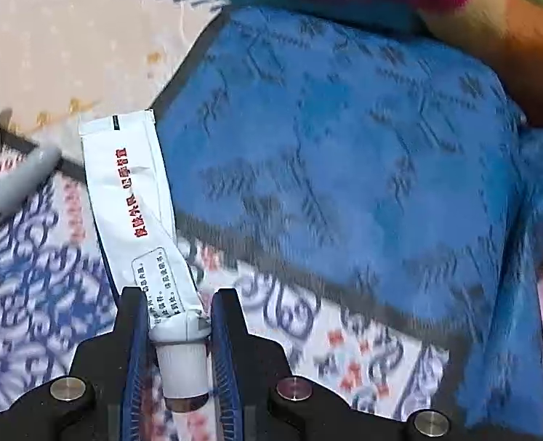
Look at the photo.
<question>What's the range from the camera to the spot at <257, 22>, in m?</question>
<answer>About 0.186 meters.</answer>
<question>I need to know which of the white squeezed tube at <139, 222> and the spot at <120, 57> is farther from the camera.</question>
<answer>The spot at <120, 57>.</answer>
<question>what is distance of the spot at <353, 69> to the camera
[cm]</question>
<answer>About 17.5 centimeters.</answer>
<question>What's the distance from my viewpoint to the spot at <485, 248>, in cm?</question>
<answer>About 14.2 centimeters.</answer>
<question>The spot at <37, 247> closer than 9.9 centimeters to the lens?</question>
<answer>No.</answer>
